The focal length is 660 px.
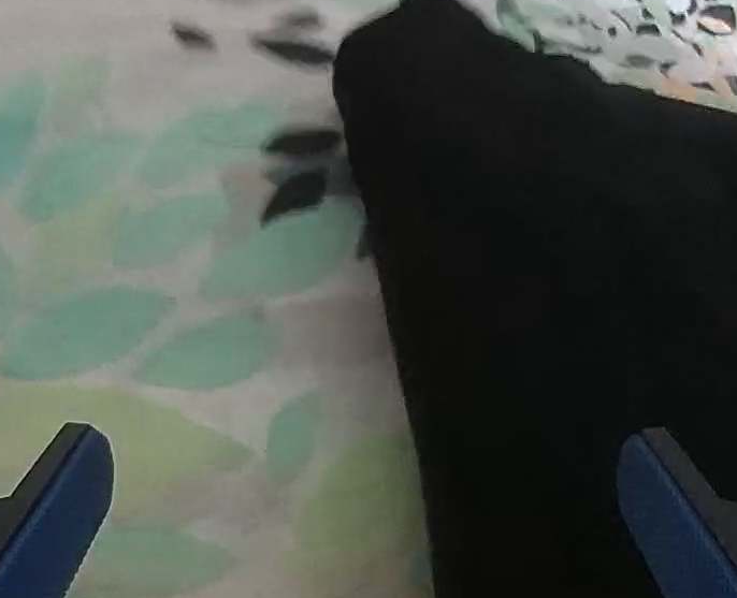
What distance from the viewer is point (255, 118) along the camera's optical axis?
10.09 inches

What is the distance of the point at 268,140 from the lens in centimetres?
25.2

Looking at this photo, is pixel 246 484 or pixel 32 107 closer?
pixel 246 484

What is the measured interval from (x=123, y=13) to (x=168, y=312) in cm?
15.9

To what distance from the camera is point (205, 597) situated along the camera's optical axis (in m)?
0.172

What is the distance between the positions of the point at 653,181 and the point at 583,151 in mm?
29

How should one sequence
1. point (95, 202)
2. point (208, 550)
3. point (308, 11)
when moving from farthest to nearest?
point (308, 11) > point (95, 202) > point (208, 550)

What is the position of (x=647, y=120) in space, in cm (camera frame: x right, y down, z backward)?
(10.9, -6.8, -23.6)

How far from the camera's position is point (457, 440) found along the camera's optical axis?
0.194 meters

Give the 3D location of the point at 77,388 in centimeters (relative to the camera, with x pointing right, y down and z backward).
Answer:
(-9.1, 2.9, -19.4)

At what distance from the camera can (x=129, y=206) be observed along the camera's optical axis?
228 millimetres

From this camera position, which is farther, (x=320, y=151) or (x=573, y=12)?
(x=573, y=12)

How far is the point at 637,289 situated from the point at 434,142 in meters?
0.086

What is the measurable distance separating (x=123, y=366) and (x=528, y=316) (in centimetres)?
12.9

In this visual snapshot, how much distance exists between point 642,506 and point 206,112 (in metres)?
0.219

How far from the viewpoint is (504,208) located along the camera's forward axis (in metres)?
0.216

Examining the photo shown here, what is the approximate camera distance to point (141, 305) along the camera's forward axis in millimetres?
212

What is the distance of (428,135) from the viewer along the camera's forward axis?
0.739ft

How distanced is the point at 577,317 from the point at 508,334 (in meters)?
0.024

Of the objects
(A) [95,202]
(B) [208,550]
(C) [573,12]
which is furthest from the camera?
(C) [573,12]

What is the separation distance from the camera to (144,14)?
10.90 inches

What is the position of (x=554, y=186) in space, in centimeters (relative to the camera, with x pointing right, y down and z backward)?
(6.4, -3.8, -22.0)

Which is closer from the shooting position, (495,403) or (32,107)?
(495,403)
